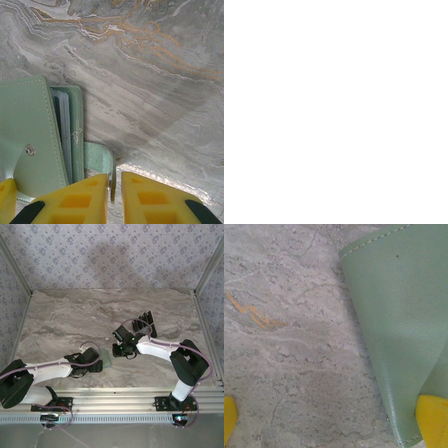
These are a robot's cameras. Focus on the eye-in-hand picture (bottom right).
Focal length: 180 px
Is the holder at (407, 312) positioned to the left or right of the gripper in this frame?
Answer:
Should be right.
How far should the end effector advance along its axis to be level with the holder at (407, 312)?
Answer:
Looks like 1.0 centimetres.
